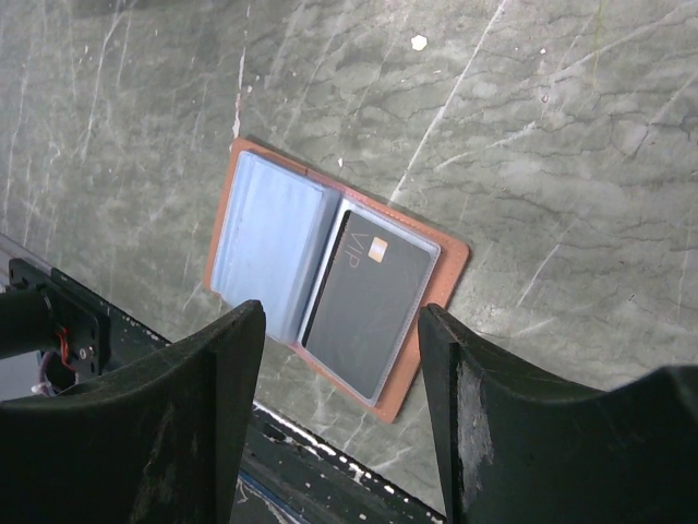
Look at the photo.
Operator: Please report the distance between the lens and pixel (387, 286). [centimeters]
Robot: That's 21.2 cm.
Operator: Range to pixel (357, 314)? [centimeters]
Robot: 22.3 cm or so.
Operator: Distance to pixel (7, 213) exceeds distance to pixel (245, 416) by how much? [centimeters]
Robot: The gap is 36.9 cm.
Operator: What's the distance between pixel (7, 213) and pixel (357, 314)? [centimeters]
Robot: About 49.5 cm.
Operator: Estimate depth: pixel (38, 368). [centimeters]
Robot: I'd estimate 47.8 cm.
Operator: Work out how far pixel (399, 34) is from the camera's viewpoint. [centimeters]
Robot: Pixel (399, 34) sits about 20.1 cm away.
